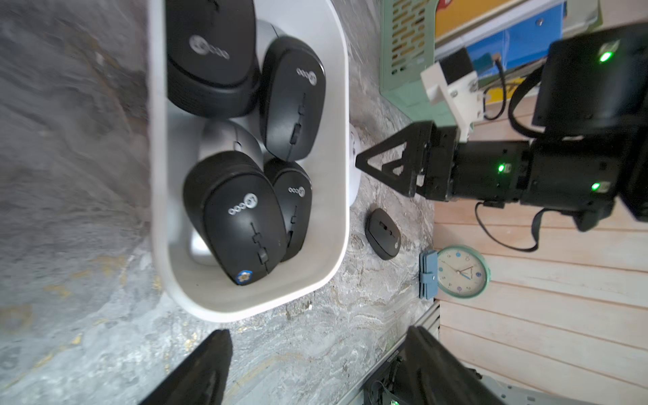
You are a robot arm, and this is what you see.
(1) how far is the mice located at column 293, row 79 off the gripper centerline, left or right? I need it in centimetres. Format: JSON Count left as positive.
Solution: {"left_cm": 2.0}
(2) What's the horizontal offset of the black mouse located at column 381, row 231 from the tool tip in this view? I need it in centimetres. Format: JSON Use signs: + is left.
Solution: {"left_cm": -10.0}
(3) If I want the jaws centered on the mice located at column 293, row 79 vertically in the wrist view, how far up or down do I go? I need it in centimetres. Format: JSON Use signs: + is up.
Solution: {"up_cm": 9.1}
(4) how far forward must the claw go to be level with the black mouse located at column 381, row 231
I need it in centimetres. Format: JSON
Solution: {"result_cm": 24.2}
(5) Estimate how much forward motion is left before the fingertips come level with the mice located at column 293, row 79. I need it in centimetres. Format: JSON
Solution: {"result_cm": 14.3}
